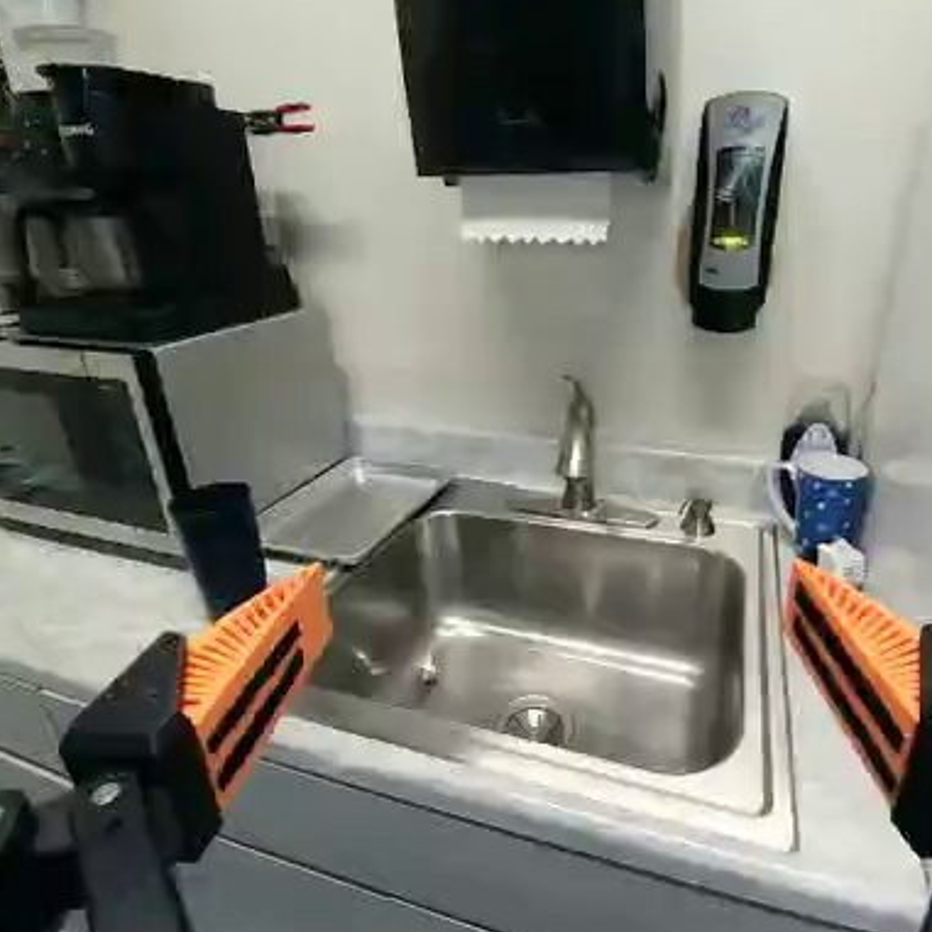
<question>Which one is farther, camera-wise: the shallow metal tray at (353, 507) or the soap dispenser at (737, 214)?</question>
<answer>The shallow metal tray</answer>
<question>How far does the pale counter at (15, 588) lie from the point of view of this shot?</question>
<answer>78.2 centimeters</answer>
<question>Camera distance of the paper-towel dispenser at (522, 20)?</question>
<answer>61.2 centimeters</answer>
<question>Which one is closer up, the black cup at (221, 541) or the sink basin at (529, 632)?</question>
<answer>The black cup</answer>
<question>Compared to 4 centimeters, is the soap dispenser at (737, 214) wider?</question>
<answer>Yes</answer>
